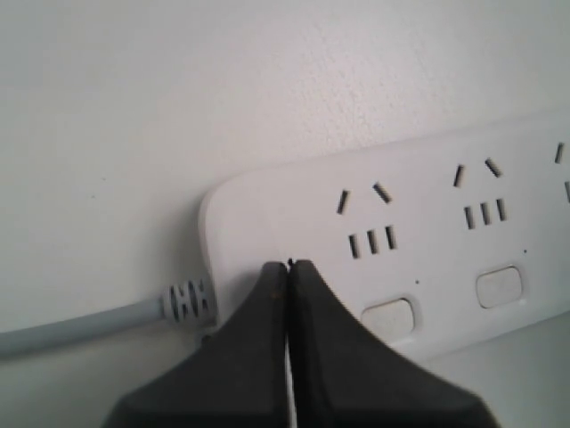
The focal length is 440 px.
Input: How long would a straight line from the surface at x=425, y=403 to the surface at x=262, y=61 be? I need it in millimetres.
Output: ~129 mm
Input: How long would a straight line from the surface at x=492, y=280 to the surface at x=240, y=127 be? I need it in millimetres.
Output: ~100 mm
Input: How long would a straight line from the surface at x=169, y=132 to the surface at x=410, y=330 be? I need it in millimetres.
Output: ~101 mm
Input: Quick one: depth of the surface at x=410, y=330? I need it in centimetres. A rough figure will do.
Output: It's roughly 14 cm from the lens.
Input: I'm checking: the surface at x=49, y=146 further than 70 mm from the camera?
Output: Yes
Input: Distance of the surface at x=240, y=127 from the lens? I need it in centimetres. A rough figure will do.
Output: Close to 15 cm.
